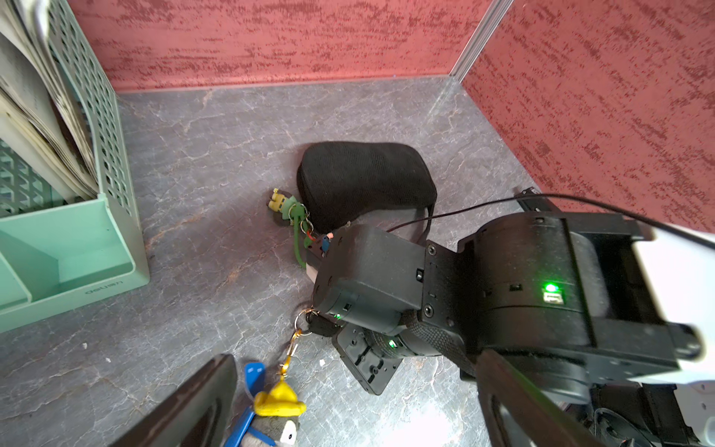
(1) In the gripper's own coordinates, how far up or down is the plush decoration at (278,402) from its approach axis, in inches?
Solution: down 7.8
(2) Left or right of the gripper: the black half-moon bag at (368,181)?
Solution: right
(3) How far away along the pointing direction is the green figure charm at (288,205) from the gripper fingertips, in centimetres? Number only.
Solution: 29.8
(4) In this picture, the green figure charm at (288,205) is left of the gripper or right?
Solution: left
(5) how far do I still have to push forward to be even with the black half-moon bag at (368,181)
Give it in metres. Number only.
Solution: 0.380
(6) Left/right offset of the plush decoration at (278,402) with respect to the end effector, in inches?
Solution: left 3.2
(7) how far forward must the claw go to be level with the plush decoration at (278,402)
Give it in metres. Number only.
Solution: 0.098
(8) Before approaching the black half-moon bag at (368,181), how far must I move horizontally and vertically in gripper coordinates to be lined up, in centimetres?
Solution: right 2.5, down 5.9
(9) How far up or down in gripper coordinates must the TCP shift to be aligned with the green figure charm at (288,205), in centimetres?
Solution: down 6.7
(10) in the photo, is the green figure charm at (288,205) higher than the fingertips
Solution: yes
